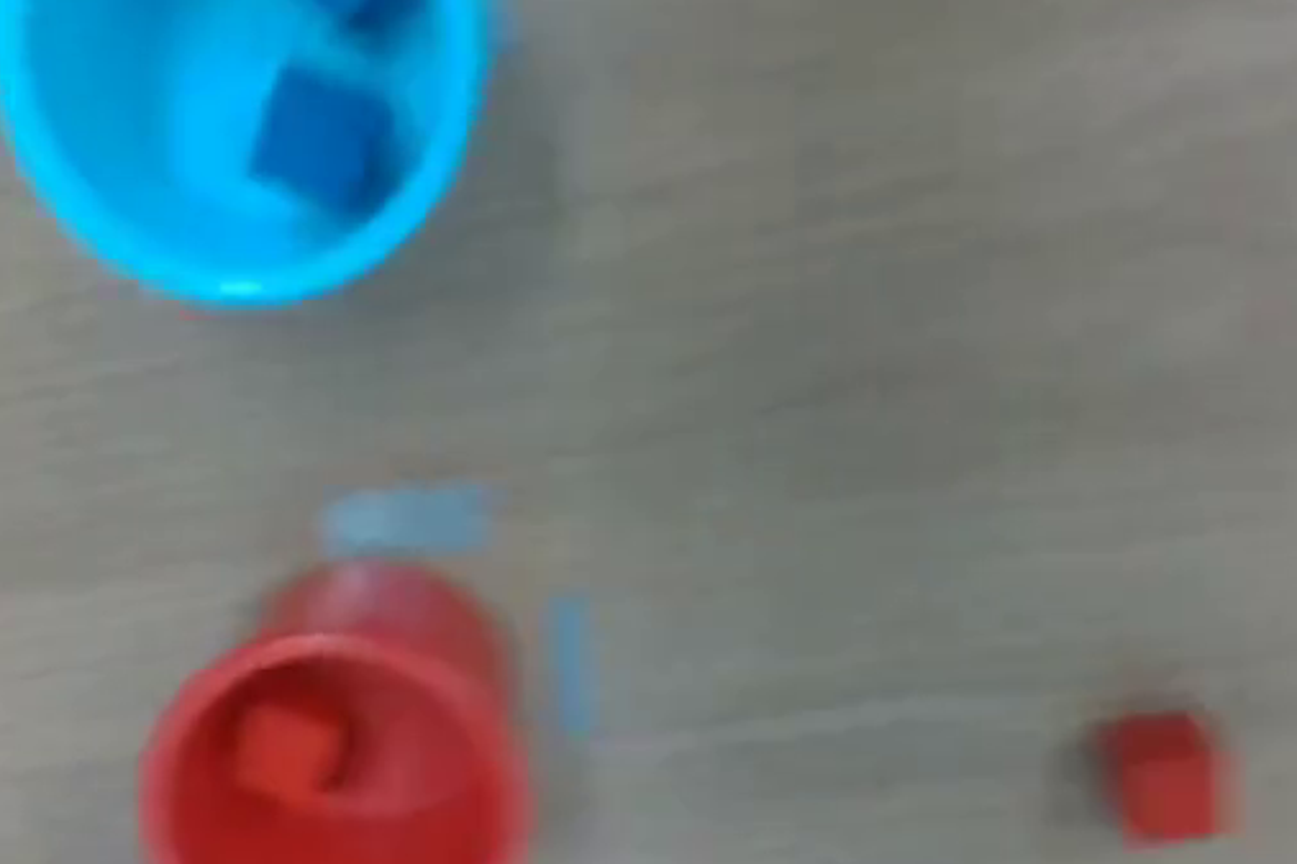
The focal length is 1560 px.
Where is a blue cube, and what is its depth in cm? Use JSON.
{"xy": [321, 139], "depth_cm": 36.4}
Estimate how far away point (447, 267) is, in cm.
40.3
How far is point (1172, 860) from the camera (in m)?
0.458
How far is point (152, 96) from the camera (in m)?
0.377
